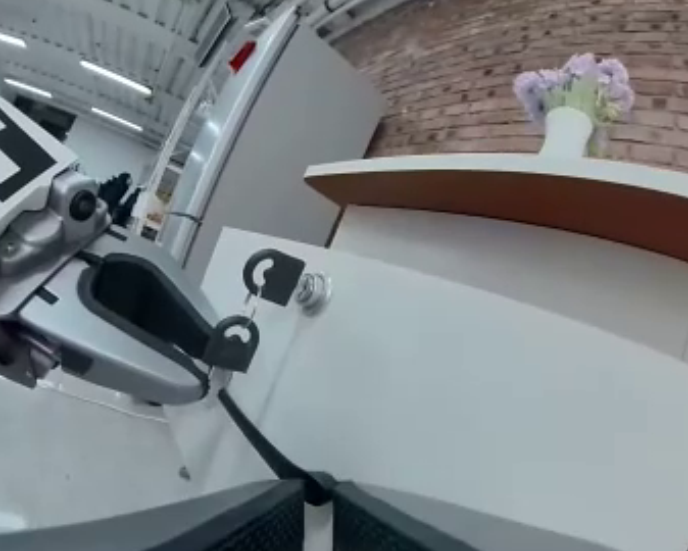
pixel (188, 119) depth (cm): 203
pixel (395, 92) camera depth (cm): 146
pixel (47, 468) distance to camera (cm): 45
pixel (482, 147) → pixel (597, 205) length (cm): 99
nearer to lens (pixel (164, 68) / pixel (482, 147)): pixel (482, 147)
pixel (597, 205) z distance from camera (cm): 15
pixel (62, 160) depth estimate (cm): 14
